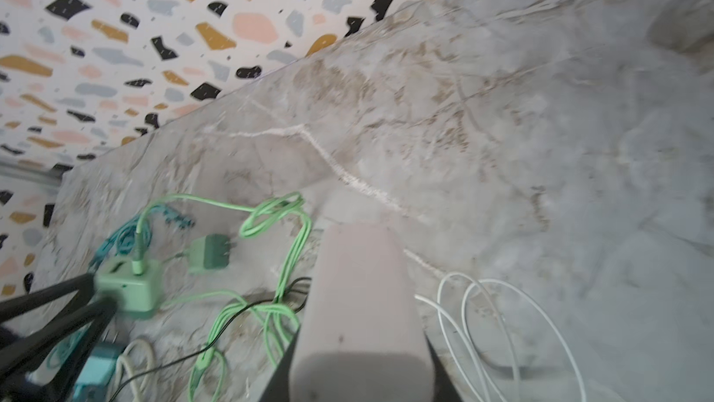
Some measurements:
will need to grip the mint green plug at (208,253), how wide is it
The mint green plug at (208,253) is roughly 0.056 m across.
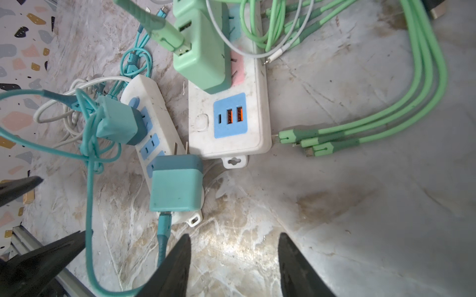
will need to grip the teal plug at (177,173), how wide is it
The teal plug at (177,173) is roughly 0.043 m across.
